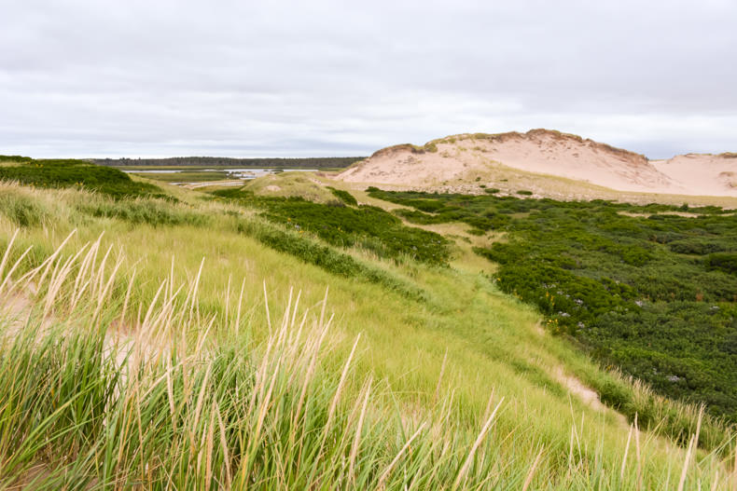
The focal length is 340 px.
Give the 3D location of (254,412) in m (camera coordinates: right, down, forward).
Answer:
(-0.47, 0.69, 1.40)

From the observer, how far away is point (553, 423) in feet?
9.02

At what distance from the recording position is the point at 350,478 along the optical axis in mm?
1155

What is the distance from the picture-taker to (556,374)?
6262 mm

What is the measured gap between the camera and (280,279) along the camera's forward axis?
5902 millimetres

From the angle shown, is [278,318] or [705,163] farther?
[705,163]

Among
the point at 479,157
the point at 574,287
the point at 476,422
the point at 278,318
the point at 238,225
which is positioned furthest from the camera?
the point at 479,157

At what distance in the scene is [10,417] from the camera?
42.5 inches

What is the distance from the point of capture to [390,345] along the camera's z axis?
163 inches

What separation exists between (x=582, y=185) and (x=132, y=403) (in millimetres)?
60573

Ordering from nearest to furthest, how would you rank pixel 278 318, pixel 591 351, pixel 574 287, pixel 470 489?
pixel 470 489 < pixel 278 318 < pixel 591 351 < pixel 574 287

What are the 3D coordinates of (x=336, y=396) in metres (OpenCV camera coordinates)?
(-0.10, 0.45, 1.02)

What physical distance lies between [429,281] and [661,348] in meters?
5.56

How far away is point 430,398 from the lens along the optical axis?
2746 mm

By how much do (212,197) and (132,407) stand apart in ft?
75.5

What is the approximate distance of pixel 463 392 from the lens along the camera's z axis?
8.86ft

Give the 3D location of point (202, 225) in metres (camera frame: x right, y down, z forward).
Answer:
(-4.18, -0.49, 8.58)

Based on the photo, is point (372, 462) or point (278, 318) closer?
point (372, 462)

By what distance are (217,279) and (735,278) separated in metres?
17.8

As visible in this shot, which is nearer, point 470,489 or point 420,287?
point 470,489

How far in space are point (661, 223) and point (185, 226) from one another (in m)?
30.9

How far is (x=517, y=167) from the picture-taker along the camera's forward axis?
64250 mm

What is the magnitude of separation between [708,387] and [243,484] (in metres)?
8.65
